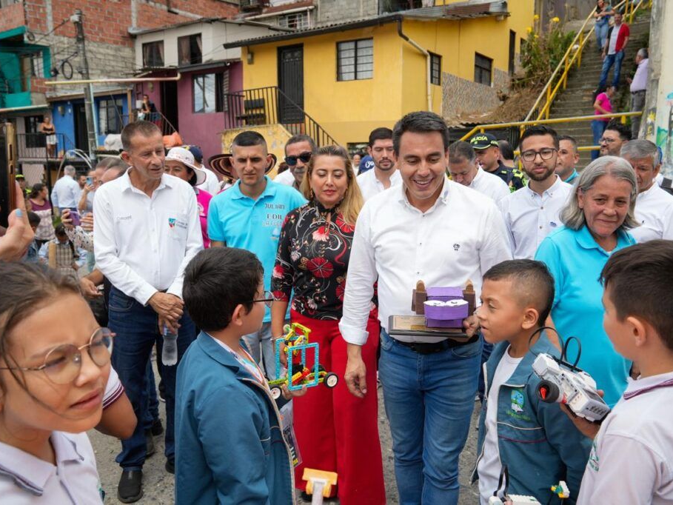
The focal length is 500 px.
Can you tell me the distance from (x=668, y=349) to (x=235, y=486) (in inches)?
58.7

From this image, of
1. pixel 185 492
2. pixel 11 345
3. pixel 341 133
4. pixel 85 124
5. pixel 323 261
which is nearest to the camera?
pixel 11 345

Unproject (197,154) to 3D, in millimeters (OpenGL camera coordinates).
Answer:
(-1577, 1113, -5735)

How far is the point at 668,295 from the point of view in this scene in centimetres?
151

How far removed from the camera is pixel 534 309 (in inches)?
83.6

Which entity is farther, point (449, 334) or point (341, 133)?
point (341, 133)

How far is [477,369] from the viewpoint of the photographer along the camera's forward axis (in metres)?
2.57

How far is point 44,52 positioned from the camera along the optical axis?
79.0 feet

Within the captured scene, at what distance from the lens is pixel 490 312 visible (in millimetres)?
2138

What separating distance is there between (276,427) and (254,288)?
0.58 meters

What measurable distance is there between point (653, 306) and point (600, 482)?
1.79ft

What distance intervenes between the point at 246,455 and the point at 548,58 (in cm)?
1701

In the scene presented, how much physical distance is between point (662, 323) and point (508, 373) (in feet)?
2.32

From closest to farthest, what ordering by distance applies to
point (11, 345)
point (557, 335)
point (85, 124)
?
point (11, 345) → point (557, 335) → point (85, 124)

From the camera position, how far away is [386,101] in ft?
51.9

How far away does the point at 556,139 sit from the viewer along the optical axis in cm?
413

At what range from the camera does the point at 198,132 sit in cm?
2093

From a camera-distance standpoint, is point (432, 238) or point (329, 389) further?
point (329, 389)

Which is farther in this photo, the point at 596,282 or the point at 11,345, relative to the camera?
the point at 596,282

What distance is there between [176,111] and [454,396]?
22.5 m

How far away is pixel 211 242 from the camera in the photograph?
3951 millimetres

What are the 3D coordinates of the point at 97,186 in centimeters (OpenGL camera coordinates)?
(-308, 85, -653)

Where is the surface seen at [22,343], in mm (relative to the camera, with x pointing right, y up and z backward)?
(-691, -200, -1119)
